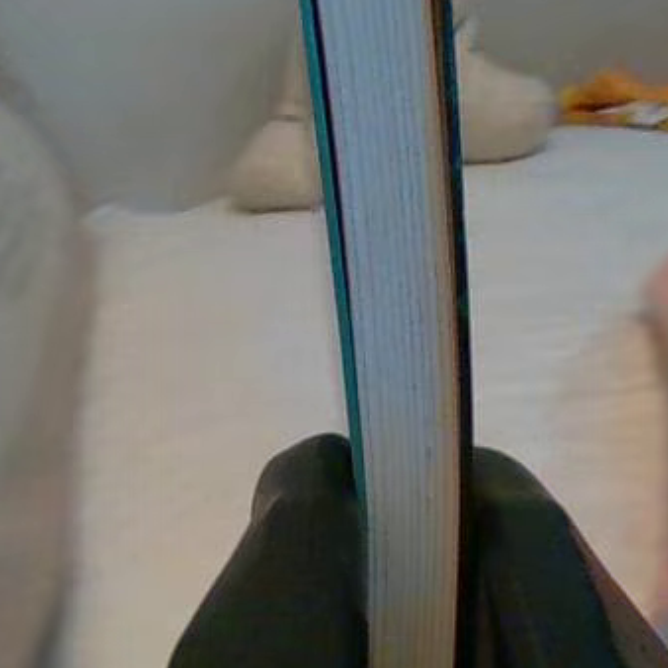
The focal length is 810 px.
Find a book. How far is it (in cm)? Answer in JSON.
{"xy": [376, 14], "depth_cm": 6.7}
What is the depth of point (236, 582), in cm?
7.1
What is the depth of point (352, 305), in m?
0.071
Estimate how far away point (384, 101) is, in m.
0.068
